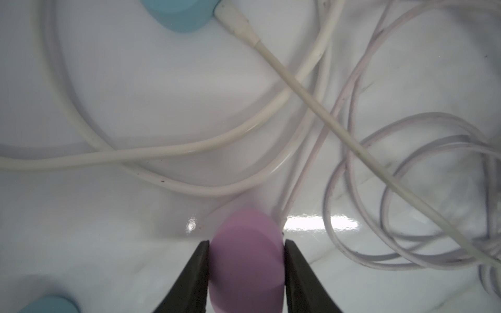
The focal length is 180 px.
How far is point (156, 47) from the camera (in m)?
0.10
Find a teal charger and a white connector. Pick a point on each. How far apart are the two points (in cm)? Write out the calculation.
Teal charger: at (183, 15), depth ≈ 8.4 cm
White connector: at (228, 14), depth ≈ 9.7 cm
Offset across the image ≈ 2.3 cm
Depth offset = 9.7 − 8.4 = 1.3 cm
Total distance = √(offset across the image² + depth offset²) = √(2.3² + 1.3²) = 2.6 cm
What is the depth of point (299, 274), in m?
0.07
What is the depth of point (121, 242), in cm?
11.7
